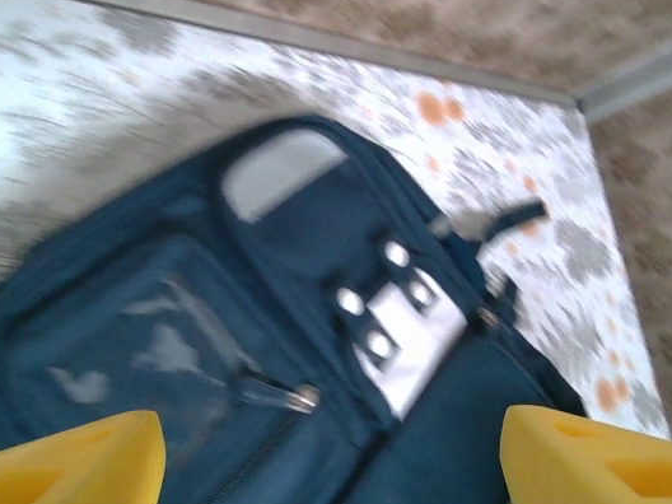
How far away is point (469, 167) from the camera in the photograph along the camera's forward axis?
56.6 cm

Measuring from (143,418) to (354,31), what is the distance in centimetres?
50.5

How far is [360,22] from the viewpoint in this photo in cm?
50.5

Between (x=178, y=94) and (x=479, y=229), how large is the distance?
0.34 metres

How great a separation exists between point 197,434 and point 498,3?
50.5 centimetres

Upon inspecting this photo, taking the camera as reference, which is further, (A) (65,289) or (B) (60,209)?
(B) (60,209)

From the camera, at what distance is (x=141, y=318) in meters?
0.26

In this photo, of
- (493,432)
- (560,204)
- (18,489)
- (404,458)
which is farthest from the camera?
(560,204)

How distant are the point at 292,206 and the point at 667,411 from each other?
0.72 m

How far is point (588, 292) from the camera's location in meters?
0.65

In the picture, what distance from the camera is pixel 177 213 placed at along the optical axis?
0.937 ft

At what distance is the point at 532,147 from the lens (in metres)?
0.66

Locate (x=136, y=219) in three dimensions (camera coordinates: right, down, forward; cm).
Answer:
(-11.3, -1.8, 27.6)

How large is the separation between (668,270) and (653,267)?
0.066 ft

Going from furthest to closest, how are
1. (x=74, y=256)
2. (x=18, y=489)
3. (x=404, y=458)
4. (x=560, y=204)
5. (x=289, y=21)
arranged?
(x=560, y=204), (x=289, y=21), (x=404, y=458), (x=74, y=256), (x=18, y=489)

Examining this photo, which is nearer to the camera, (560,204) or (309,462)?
(309,462)

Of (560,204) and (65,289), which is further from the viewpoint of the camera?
(560,204)

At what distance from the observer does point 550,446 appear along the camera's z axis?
0.08 m

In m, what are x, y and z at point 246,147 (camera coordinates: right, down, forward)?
(-0.058, -0.067, 0.316)

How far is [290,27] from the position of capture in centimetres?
47.0

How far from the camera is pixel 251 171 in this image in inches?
12.13

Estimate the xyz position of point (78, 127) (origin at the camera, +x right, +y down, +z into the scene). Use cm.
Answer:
(-17.6, -8.5, 33.2)

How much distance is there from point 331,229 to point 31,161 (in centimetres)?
19.8
